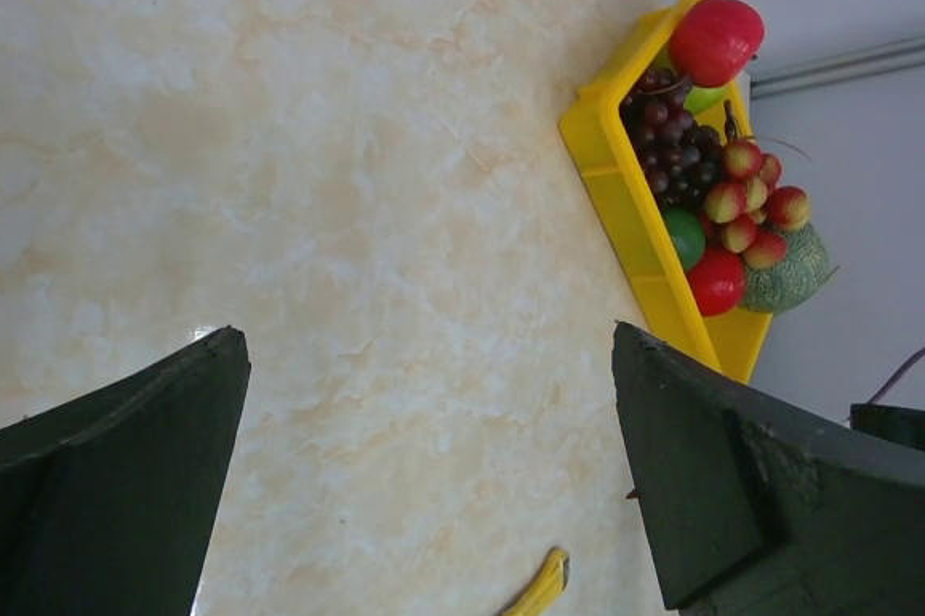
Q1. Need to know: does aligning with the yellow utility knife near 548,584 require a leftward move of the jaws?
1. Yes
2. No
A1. 2

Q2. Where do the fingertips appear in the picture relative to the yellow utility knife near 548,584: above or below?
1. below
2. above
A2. 2

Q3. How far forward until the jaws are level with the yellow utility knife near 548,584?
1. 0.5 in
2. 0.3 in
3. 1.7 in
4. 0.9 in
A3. 3

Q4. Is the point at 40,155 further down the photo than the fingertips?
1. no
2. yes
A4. 1

